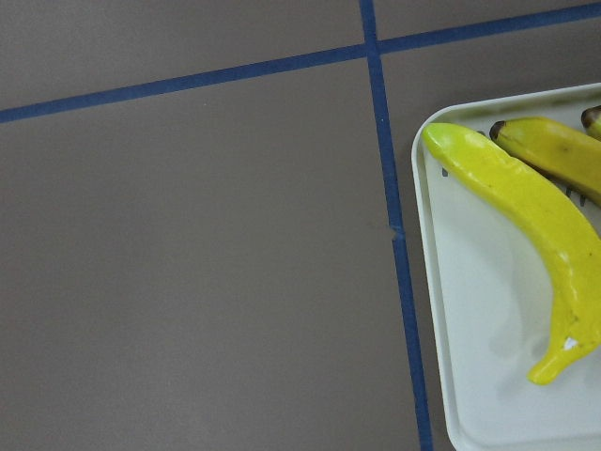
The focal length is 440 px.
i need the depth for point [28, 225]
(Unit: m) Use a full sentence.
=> In camera coordinates, point [28, 225] has a depth of 0.352 metres.
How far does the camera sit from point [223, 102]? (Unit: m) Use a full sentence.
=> From the lens, point [223, 102] is about 0.331 metres away.
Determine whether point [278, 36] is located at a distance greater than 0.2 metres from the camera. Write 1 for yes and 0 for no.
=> 1
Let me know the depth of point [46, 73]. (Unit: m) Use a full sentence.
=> By my estimate, point [46, 73] is 0.342 metres from the camera.
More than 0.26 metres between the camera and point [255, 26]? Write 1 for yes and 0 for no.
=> 1
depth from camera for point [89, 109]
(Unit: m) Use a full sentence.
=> The camera is separated from point [89, 109] by 0.341 metres.
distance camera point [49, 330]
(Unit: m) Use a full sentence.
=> Measured from the camera, point [49, 330] is 0.357 metres away.
